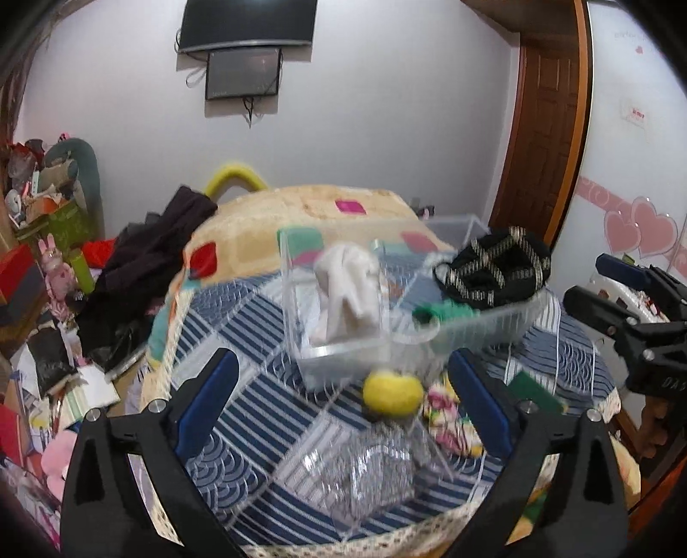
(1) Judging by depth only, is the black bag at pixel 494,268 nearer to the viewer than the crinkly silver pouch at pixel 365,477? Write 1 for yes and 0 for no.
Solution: 0
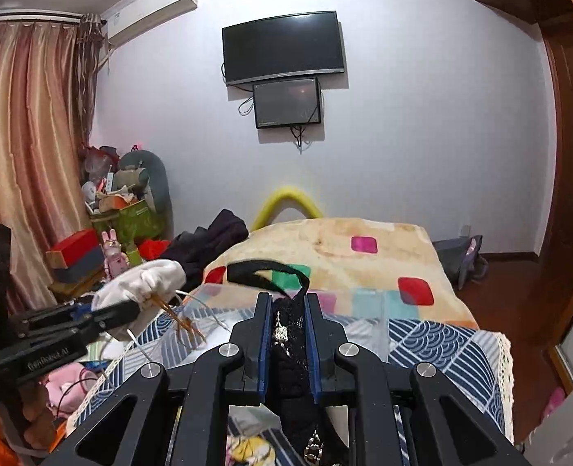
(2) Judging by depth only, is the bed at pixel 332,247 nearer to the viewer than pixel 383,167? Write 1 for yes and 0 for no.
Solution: 1
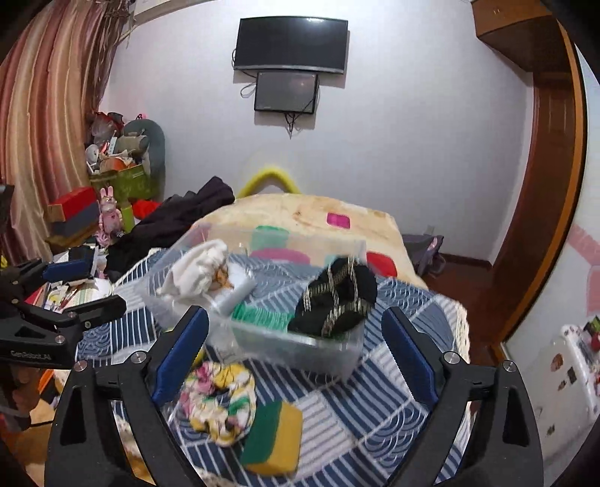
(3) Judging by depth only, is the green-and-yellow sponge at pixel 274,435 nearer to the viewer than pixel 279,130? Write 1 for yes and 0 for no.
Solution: 1
